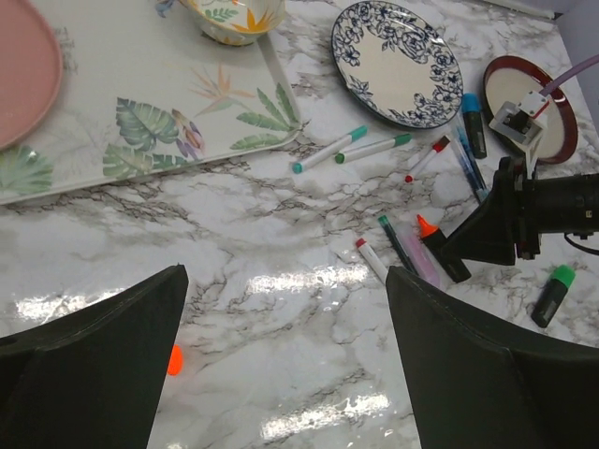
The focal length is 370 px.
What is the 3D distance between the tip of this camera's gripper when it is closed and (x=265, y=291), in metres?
0.241

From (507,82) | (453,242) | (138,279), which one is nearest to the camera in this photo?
(138,279)

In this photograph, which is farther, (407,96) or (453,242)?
(407,96)

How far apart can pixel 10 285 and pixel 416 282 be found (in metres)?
0.344

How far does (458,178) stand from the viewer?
52.4 cm

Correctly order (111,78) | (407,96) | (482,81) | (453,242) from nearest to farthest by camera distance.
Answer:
(111,78), (453,242), (407,96), (482,81)

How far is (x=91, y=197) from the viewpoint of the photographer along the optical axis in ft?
1.153

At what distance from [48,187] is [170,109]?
14.4 cm

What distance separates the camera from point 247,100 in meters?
0.436

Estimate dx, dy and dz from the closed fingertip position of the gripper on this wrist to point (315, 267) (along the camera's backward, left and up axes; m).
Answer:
(-0.261, -0.022, -0.025)

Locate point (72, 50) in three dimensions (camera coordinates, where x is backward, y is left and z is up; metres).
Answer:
(-0.378, 0.239, 0.187)

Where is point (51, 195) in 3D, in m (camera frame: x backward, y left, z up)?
(-0.340, 0.235, 0.031)

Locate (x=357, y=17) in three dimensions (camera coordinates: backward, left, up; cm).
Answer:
(-52.6, -8.0, 30.6)

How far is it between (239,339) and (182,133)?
0.225 meters

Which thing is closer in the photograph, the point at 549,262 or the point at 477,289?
the point at 477,289

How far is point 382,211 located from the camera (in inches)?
18.19

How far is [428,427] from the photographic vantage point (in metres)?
0.105

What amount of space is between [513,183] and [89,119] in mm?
425

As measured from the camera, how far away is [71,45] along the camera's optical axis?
14.93 inches

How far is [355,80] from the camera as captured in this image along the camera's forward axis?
49.8 cm

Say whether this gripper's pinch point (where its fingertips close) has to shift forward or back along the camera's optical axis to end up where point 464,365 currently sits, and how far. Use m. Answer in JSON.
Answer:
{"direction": "back", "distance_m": 0.068}

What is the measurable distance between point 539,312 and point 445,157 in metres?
0.247

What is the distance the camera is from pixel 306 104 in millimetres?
471

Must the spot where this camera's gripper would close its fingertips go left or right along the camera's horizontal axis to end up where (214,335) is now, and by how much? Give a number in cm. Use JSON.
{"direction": "left", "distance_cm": 7.8}

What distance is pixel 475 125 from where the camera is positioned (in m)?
0.548

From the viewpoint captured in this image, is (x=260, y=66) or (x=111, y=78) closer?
(x=111, y=78)

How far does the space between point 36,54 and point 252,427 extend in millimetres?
416
